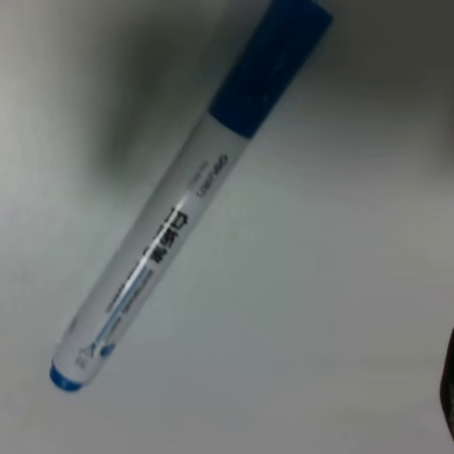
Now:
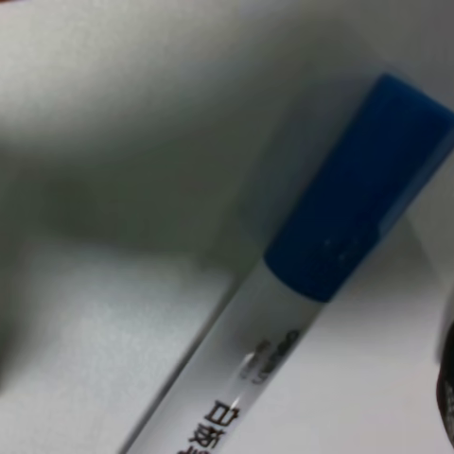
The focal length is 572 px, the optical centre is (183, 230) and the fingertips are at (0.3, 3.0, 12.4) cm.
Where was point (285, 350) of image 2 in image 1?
[219, 170]
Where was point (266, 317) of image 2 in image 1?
[207, 146]
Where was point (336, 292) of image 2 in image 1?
[256, 130]
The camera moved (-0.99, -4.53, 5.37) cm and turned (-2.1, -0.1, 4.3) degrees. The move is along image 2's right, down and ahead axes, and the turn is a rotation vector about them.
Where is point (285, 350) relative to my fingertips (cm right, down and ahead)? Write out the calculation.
Match in image 1: (219, 170)
Lens distortion: small
Without the rotation = (219, 170) rotated by (2.1, 0.1, -4.3) degrees = (215, 146)
Parallax in y = 146 − 350 = -204 px
Pixels from centre = 146 − 230 = -84 px
Depth = (focal length × move down − pixels from centre × move ahead) ÷ parallax = (572 × (-4.53) − (-84) × 5.37) ÷ (-204) = (-2591.16 − (-451.08)) ÷ (-204) = -2140.08 ÷ (-204) = 10.5 cm
Right of the camera = (x − centre x) × depth ÷ focal length = (285 − 183) × 10.5 ÷ 572 = 1.9 cm
Down from the camera = (y − centre y) × depth ÷ focal length = (350 − 230) × 10.5 ÷ 572 = 2.2 cm
From the fingertips = (right, down, depth) − fingertips = (1.9, 2.2, 10.5) − (0.3, 3.0, 12.4) = (1.6, -0.8, -1.9) cm
Is that point where the fingertips would close? maybe
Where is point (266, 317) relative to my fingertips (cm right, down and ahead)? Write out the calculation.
Match in image 1: (207, 146)
Lens distortion: small
Without the rotation = (207, 146) rotated by (2.1, 0.1, -4.3) degrees = (201, 123)
Parallax in y = 123 − 317 = -194 px
Pixels from centre = 123 − 230 = -107 px
Depth = (focal length × move down − pixels from centre × move ahead) ÷ parallax = (572 × (-4.53) − (-107) × 5.37) ÷ (-194) = (-2591.16 − (-574.59)) ÷ (-194) = -2016.57 ÷ (-194) = 10.4 cm
Right of the camera = (x − centre x) × depth ÷ focal length = (266 − 183) × 10.4 ÷ 572 = 1.5 cm
Down from the camera = (y − centre y) × depth ÷ focal length = (317 − 230) × 10.4 ÷ 572 = 1.6 cm
From the fingertips = (right, down, depth) − fingertips = (1.5, 1.6, 10.4) − (0.3, 3.0, 12.4) = (1.2, -1.4, -2.0) cm
Is that point where the fingertips would close? no
